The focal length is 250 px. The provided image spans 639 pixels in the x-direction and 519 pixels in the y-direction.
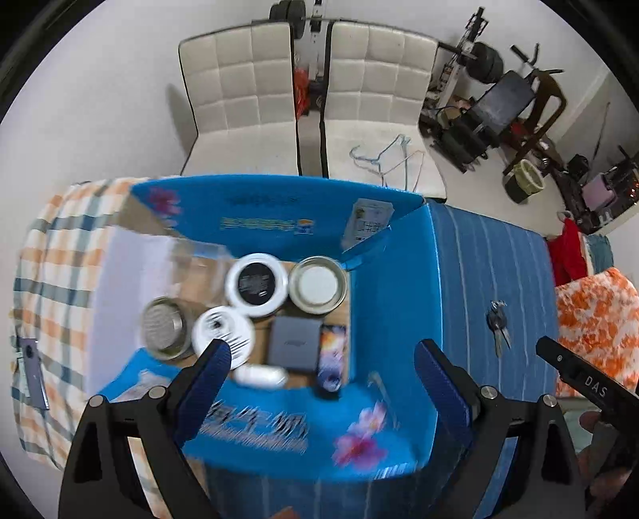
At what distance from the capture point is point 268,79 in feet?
2.08

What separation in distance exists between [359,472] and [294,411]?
0.10 m

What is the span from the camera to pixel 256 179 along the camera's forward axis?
0.21m

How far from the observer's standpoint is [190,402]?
70 mm

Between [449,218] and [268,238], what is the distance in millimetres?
272

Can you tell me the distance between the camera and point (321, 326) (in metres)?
0.24

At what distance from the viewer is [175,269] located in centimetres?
27.9

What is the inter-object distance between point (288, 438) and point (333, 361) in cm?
8.9

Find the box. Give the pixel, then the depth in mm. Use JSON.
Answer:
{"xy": [280, 431], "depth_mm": 189}

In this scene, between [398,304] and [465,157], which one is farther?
[465,157]

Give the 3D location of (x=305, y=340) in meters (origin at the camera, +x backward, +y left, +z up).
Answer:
(-0.242, 0.016, -0.070)

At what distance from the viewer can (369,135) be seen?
790 millimetres

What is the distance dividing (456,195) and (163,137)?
1551mm

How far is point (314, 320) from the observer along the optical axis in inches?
9.77

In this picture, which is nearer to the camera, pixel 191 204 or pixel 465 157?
pixel 191 204

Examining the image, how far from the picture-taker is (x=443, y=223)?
337 mm

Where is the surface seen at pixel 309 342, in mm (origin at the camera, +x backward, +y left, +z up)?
(-240, 12, -72)

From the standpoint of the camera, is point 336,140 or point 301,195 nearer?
point 301,195
